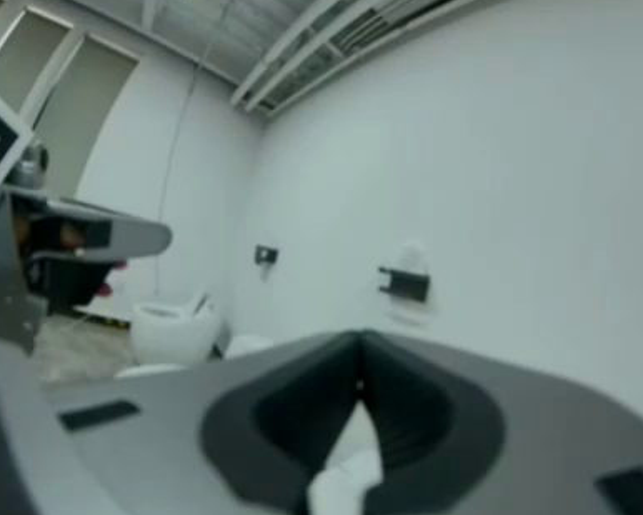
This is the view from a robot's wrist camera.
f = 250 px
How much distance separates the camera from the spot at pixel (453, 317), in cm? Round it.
Looks like 73 cm.
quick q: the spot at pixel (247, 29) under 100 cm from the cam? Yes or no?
no
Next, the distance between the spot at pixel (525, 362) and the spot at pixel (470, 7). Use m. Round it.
I'd say 1.64 m.
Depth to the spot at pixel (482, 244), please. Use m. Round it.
Roughly 0.68 m from the viewpoint.
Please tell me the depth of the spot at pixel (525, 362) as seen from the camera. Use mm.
I'd estimate 538 mm.
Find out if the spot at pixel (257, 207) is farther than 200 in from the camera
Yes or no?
no
